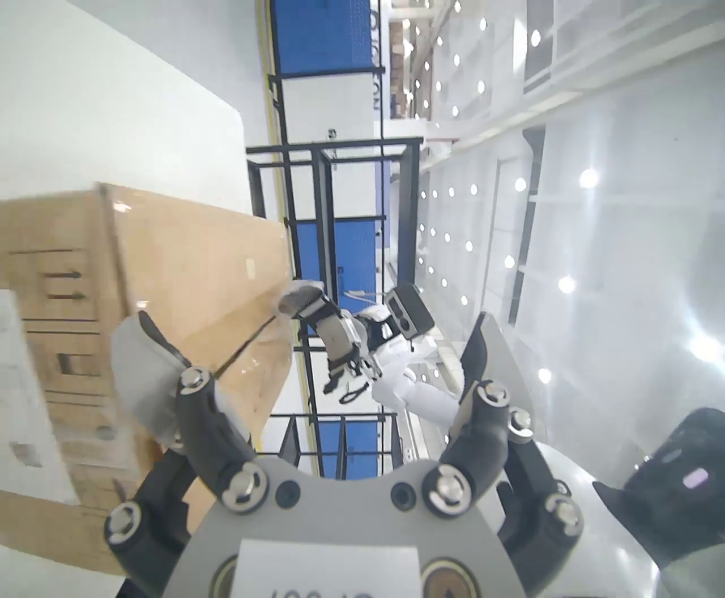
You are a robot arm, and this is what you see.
What's the depth to the spot at [508, 154], in cm? Roughly is fine. Say it as you would aloud.
Answer:
four hundred eighty-one centimetres
Which is further into the scene, the spot at [184, 98] or the spot at [493, 58]?
Answer:
the spot at [493, 58]
What's the length of the vector from the spot at [508, 154] to the spot at [493, 58], in cm? Roughly is fine. Say it as you would aloud.
Answer:
one hundred sixty-one centimetres
Give me the range from the camera to the spot at [415, 107]. Give it in cm. Roughly is fine. Say it as you would aloud.
Answer:
five hundred fifteen centimetres
I'm trying to figure out if the spot at [523, 153] or the spot at [285, 189] is closer to the camera. Which?
Answer:
the spot at [285, 189]
Please tell me the depth of the spot at [578, 376] as seen from the camera. Give it in cm. Roughly is fine. Say it as you would aloud.
Answer:
four hundred two centimetres
How far is the spot at [578, 376] from the spot at [285, 189], in cm? Roughly is fine. Say it as you would aloud.
Answer:
four hundred ninety-eight centimetres
How far off is the spot at [184, 98] from the spot at [523, 153], in cm? Roughly is fine. Say it as you would aloud.
Answer:
five hundred eighty centimetres
